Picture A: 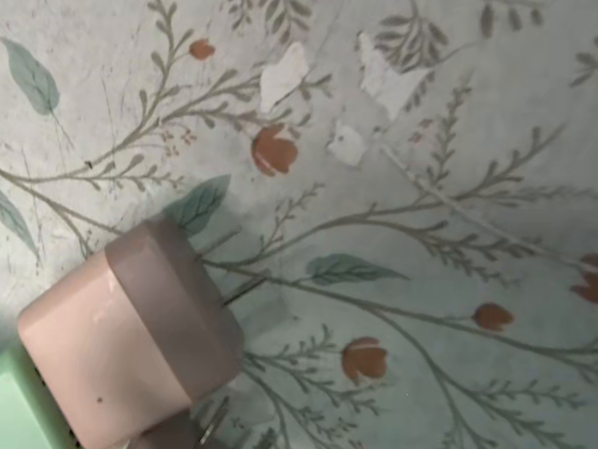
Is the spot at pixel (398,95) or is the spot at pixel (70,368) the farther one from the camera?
The spot at pixel (398,95).

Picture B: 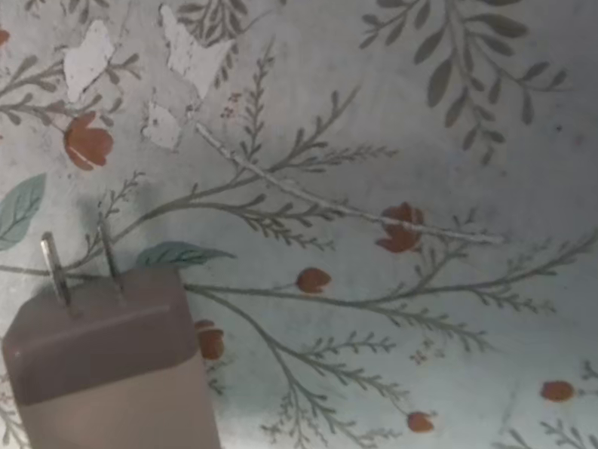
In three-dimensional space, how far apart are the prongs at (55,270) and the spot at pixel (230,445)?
0.065 metres.

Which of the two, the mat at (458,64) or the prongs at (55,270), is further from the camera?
The mat.

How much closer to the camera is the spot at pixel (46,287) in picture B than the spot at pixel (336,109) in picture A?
0.022 metres.

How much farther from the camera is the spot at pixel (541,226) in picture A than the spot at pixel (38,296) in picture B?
0.030 metres.

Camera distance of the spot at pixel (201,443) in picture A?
0.138 metres.

